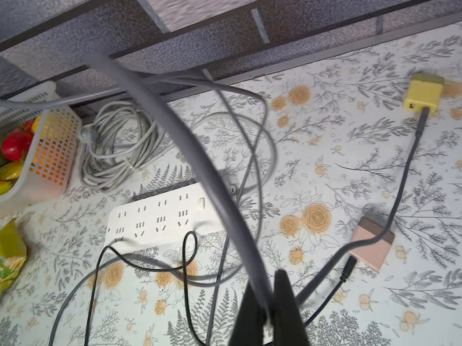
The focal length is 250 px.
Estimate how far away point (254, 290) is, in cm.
7.5
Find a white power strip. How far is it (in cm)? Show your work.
Pixel: (152, 221)
Opposite edges: (152, 196), (166, 243)
Apparent size = sqrt((166 - 152)**2 + (243 - 196)**2) = 49 px
True size ~ 8.1 cm
Depth = focal length * true size / apparent size = 250 * 8.1 / 49 = 41.3 cm
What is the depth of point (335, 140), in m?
0.38
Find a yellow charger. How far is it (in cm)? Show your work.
Pixel: (424, 91)
Opposite edges: (418, 112), (429, 74)
Apparent size = sqrt((429 - 418)**2 + (112 - 74)**2) = 40 px
True size ~ 5.5 cm
Depth = focal length * true size / apparent size = 250 * 5.5 / 40 = 34.4 cm
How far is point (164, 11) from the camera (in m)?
0.43
